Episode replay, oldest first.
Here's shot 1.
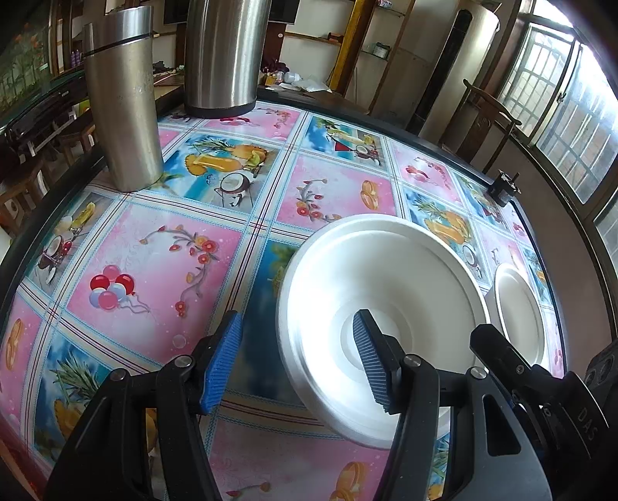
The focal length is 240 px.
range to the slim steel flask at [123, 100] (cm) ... 12.6
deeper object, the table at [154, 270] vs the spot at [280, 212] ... spot at [280, 212]
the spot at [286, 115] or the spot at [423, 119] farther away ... spot at [423, 119]
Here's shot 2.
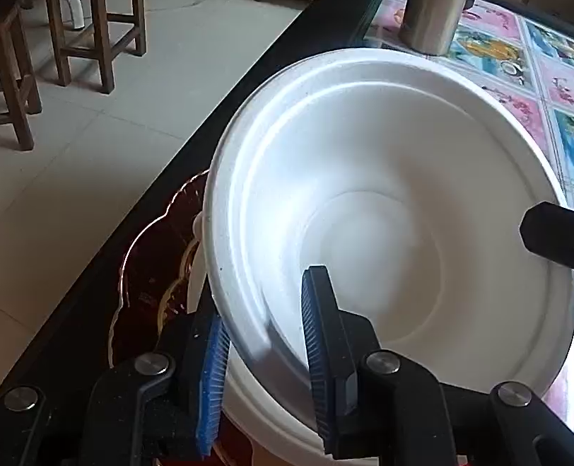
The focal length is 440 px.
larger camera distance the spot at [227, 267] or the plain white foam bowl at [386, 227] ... plain white foam bowl at [386, 227]
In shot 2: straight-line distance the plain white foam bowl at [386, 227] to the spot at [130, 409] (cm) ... 12.0
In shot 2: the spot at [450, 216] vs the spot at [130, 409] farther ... spot at [450, 216]
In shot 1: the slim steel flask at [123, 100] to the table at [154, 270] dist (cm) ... 14.7
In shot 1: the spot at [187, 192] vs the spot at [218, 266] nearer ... spot at [218, 266]
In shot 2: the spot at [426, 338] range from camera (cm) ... 15.5
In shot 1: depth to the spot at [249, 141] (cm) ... 28.1
